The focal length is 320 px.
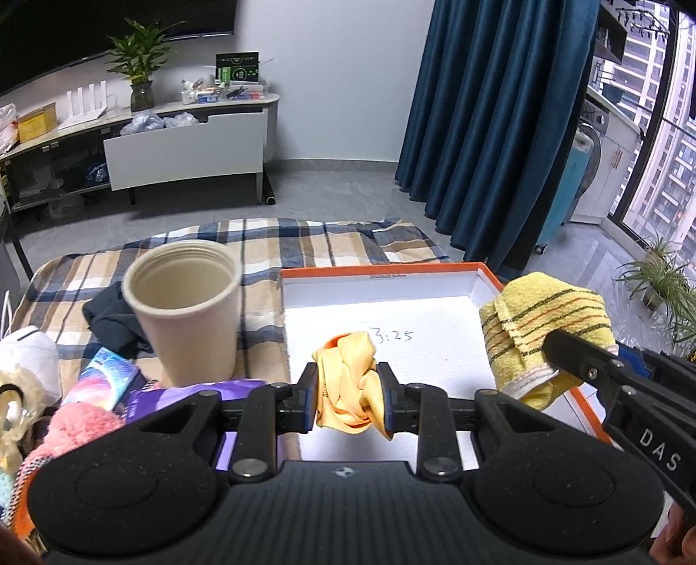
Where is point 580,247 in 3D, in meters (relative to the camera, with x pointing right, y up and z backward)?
(1.148, 0.255, -1.301)

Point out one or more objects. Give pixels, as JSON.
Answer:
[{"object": "window", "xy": [669, 143]}]

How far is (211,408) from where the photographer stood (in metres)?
0.083

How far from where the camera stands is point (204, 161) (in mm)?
842

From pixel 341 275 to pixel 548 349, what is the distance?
0.175 meters

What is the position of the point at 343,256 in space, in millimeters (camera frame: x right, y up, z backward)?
(-8, 47, -364)

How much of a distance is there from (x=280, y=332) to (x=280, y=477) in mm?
220

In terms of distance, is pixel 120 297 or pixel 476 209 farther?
pixel 476 209

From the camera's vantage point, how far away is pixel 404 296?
0.303 m

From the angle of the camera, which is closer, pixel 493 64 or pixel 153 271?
pixel 153 271

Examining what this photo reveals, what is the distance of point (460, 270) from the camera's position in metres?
0.303

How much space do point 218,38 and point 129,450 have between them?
51.60 inches

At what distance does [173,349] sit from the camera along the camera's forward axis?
173 millimetres

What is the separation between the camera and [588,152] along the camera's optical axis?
72.9cm

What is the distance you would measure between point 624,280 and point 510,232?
103.7 centimetres

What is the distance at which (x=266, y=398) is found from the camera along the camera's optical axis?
0.093 meters

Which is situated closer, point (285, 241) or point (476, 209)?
point (285, 241)

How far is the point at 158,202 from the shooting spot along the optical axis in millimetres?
1023
